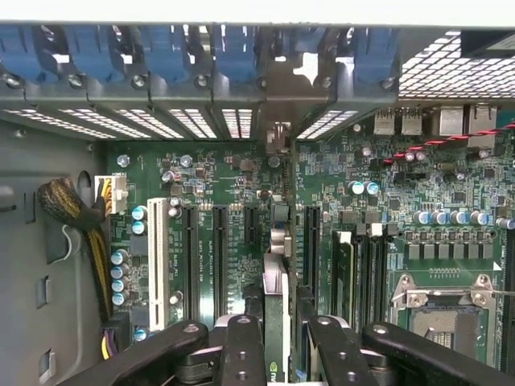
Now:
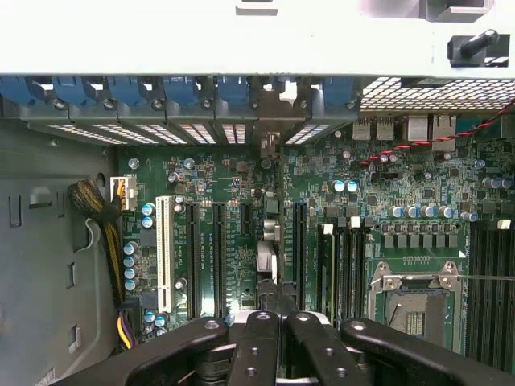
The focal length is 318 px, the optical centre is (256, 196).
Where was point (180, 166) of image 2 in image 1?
[176, 163]
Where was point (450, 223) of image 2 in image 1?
[483, 231]
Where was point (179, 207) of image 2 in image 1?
[174, 211]
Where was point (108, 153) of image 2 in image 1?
[94, 148]
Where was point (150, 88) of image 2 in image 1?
[129, 61]
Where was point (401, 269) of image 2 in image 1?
[427, 283]
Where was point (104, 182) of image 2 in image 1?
[89, 181]
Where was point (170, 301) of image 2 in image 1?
[164, 318]
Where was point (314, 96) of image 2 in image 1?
[340, 73]
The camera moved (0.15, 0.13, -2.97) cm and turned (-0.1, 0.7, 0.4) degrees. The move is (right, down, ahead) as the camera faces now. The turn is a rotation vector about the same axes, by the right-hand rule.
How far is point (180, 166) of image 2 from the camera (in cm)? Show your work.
Match in image 1: (176, 163)
Lens distortion: small
Corrected for the turn = (176, 163) rotated by (0.1, -0.7, -0.4) degrees = (172, 163)
Parallax in x = 172 − 180 = -8 px, too small to triangulate
Estimated depth ≈ 23.9 cm
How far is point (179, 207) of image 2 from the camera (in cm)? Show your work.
Match in image 1: (174, 211)
Lens distortion: small
Corrected for the turn = (174, 211) rotated by (0.1, -0.7, -0.4) degrees = (170, 211)
Parallax in x = 170 − 179 = -9 px, too small to triangulate
Estimated depth ≈ 23.3 cm
